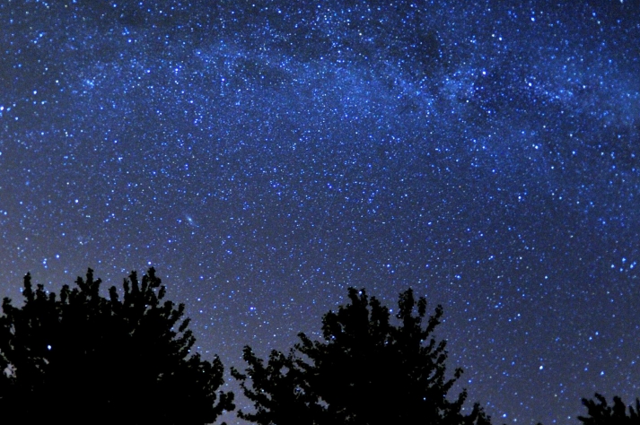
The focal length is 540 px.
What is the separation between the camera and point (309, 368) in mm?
8916

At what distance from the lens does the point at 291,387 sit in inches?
336

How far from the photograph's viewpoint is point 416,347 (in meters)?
8.91

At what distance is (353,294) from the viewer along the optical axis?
9.72 m

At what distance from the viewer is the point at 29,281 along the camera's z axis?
7.46 meters

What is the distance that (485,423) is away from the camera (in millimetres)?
8020

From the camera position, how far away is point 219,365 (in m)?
7.92

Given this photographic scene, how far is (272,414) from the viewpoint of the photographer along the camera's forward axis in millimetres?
8372
